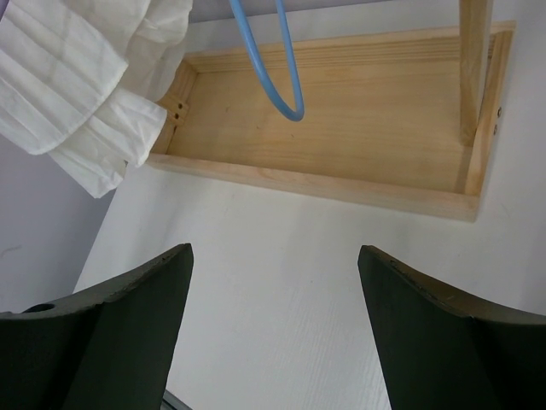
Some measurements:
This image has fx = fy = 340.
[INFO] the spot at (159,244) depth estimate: 509mm.
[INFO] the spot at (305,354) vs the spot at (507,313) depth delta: 283mm.
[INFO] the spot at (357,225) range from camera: 377mm.
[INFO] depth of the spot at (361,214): 380mm.
